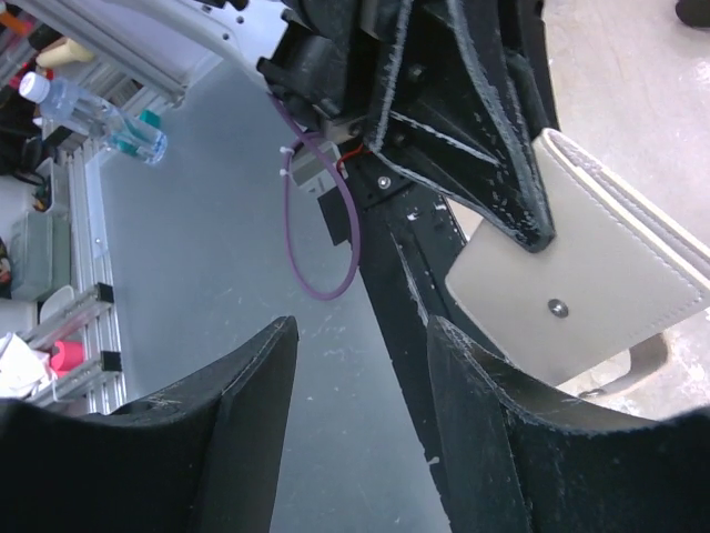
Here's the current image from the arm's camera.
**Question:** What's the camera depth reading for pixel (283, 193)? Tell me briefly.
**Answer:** About 529 mm.

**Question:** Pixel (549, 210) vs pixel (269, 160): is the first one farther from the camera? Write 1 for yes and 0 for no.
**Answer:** 0

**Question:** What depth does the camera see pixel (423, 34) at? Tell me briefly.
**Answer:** About 153 mm.

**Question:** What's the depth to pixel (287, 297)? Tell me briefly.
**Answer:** 495 mm.

